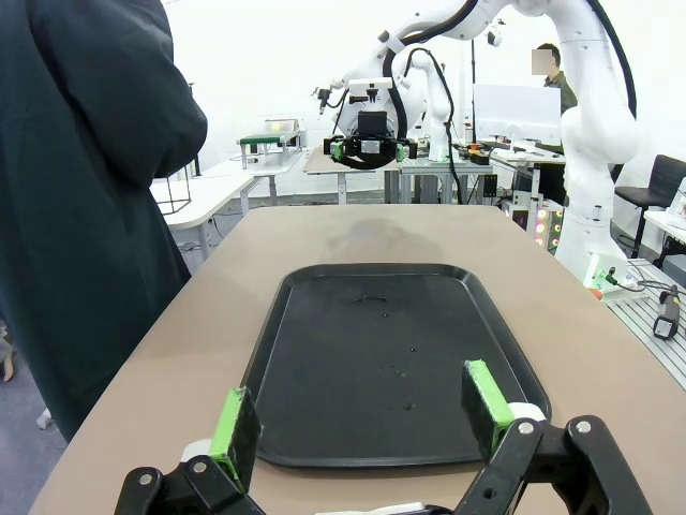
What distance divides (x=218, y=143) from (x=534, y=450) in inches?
151.69

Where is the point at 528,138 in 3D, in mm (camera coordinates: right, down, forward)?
(1152, -777, 2150)

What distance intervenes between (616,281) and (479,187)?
1799 millimetres

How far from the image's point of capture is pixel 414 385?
33.9 centimetres

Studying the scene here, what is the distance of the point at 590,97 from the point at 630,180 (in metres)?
3.092

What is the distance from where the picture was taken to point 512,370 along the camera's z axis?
13.59 inches

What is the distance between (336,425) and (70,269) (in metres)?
0.344

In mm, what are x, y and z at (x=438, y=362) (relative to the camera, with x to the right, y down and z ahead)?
(94, 97, 368)

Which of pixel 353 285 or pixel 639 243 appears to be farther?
pixel 639 243

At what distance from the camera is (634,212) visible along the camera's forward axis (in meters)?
2.729

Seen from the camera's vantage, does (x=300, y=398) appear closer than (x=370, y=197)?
Yes

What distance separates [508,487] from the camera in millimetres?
68

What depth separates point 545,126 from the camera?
6.614 feet

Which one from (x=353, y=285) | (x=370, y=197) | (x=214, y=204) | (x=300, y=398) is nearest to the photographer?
(x=300, y=398)

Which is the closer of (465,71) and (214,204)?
(214,204)

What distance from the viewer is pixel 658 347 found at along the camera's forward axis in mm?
536

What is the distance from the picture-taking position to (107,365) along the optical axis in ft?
1.406

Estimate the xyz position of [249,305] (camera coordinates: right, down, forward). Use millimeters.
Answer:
(-121, 53, 486)

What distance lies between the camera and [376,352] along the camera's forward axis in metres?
0.387

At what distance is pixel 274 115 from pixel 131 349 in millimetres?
3298

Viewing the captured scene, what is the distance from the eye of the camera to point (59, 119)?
33.0 cm

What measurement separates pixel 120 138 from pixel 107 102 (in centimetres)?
4.9

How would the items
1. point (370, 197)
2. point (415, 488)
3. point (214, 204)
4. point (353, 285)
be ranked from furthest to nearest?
point (370, 197) → point (214, 204) → point (353, 285) → point (415, 488)
